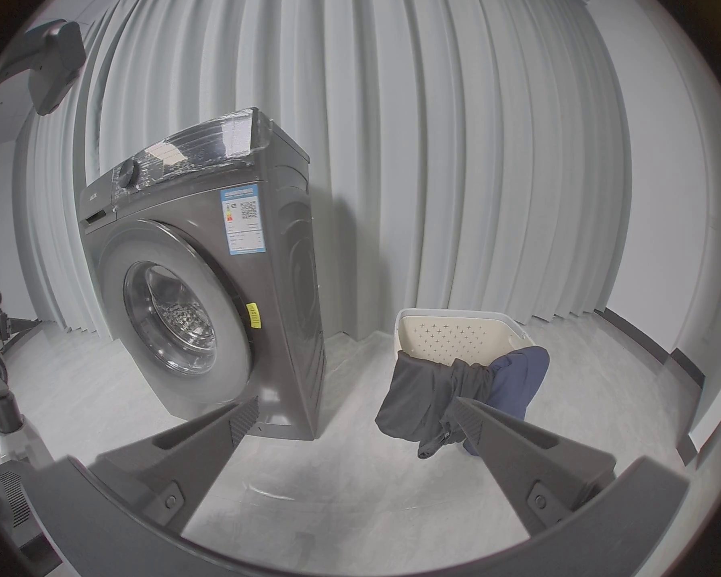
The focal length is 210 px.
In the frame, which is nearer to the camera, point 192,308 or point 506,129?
point 192,308

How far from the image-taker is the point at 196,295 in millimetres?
323

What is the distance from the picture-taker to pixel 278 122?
70.5 cm

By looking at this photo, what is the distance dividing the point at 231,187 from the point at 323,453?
71.3cm

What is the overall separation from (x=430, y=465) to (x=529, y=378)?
376 mm

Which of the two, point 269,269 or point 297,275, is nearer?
point 269,269

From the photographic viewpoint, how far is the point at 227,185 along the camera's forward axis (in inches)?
10.86

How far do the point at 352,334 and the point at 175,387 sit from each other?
802mm

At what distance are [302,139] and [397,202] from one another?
1.509ft

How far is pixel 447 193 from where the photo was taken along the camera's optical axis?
2.649 ft

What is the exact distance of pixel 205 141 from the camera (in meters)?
0.242

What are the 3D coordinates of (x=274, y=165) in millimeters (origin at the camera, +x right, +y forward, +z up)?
(-149, 323, 219)

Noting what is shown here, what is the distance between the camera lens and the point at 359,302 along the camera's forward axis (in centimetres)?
96.3

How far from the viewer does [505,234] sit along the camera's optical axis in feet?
3.011

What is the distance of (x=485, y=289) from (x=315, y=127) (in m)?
1.109

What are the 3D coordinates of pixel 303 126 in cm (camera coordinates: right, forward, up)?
(-21.2, 67.3, 62.7)

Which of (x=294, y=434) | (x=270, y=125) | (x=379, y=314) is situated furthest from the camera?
(x=379, y=314)

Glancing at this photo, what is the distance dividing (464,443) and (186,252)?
809 mm

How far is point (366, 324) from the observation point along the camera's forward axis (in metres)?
1.043

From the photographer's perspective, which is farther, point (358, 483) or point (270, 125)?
point (358, 483)

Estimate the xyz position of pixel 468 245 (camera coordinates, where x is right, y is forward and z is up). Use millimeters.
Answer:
(519, 943, 208)

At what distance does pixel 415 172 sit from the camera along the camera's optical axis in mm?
752

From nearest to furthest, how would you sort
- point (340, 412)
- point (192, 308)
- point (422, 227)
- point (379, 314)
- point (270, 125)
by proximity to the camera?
point (270, 125) < point (192, 308) < point (340, 412) < point (422, 227) < point (379, 314)
